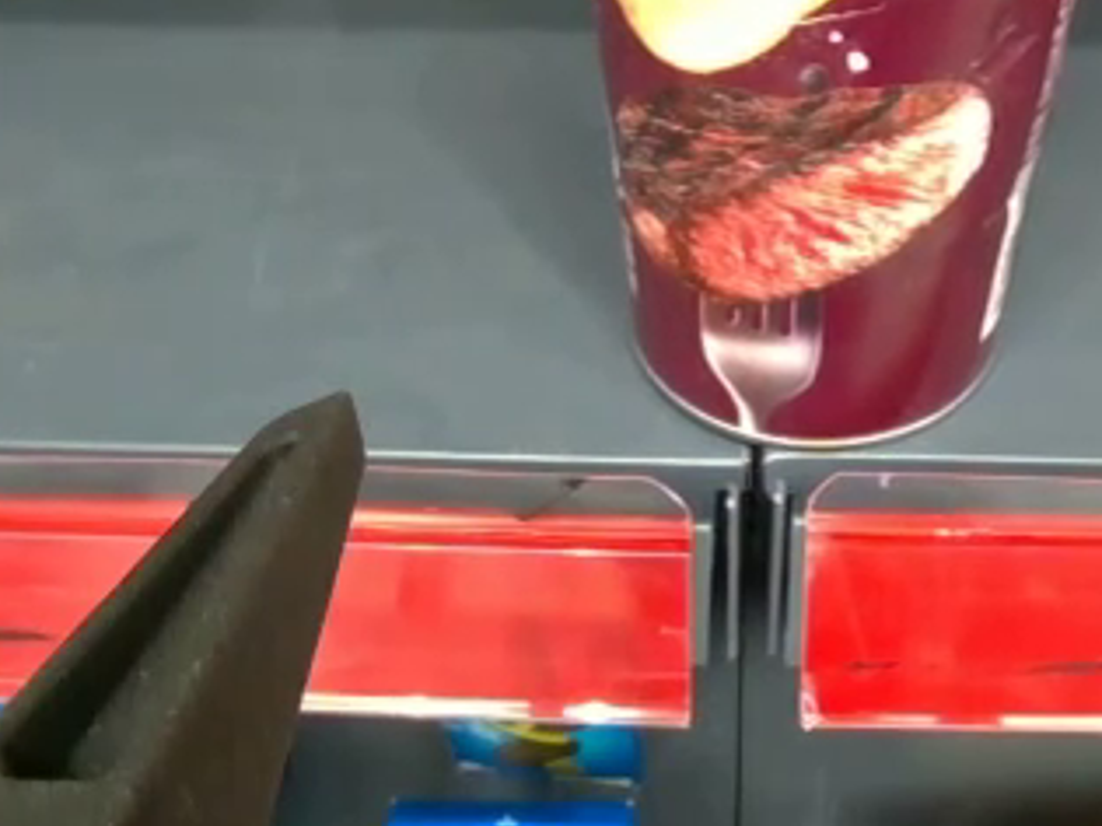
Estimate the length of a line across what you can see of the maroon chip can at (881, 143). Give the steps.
Real span ~ 6.0 cm
Edges: (617, 143), (1037, 143)
Span in pixels = 1037 - 617 = 420 px
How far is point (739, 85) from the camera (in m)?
0.147
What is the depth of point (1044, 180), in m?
0.239
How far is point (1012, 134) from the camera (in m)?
0.157
